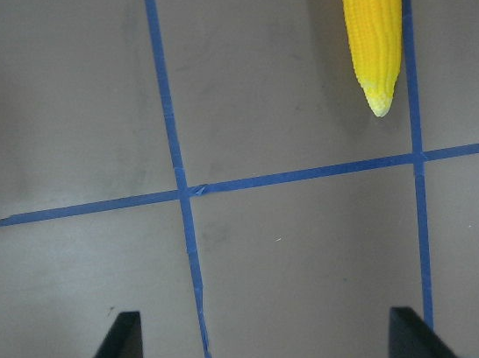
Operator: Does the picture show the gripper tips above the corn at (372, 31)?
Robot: No.
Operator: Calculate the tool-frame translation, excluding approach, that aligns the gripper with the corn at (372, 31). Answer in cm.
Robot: The gripper should go 10.6cm right and 15.8cm up.
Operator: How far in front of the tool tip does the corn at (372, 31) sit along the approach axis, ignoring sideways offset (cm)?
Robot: 20.7cm more.
